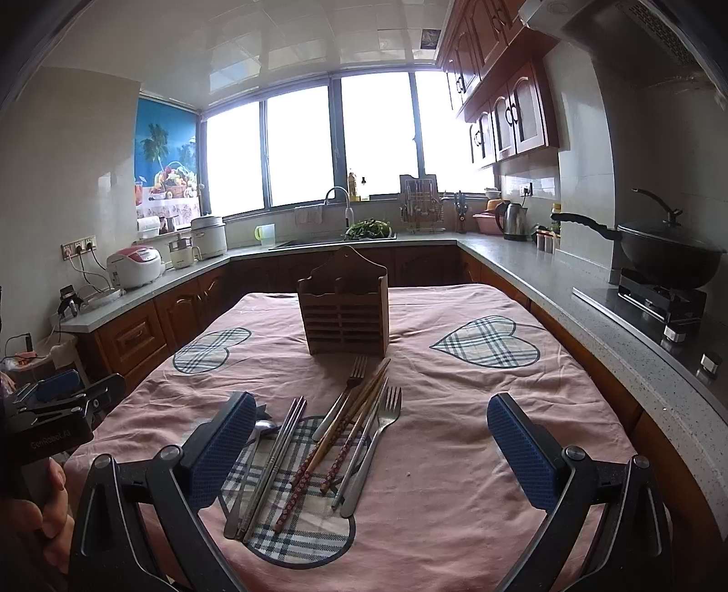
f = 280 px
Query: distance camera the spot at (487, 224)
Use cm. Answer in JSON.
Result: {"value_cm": 169.8}
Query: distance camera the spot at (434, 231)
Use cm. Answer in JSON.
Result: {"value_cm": 184.6}
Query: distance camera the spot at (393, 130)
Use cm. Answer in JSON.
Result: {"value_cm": 195.6}
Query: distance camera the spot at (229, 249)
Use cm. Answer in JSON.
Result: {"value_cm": 217.9}
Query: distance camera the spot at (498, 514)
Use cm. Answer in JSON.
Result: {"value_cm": 18.3}
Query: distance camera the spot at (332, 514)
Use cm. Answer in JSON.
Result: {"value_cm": 21.0}
